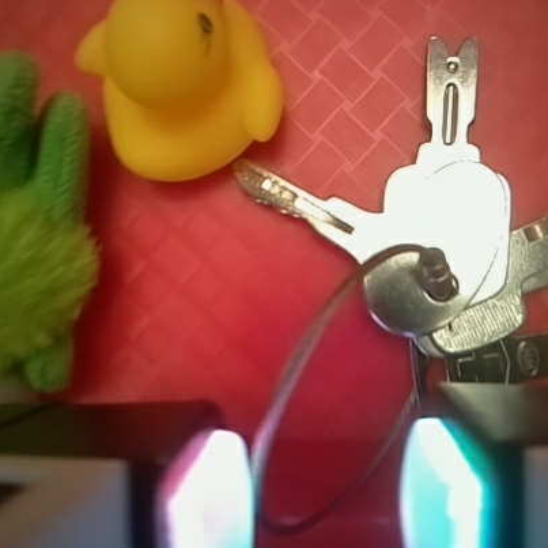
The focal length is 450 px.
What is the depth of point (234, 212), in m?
0.088
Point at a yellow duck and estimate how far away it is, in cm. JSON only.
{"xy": [177, 50], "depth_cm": 6.2}
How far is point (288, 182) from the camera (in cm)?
8.5
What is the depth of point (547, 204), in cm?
8.5
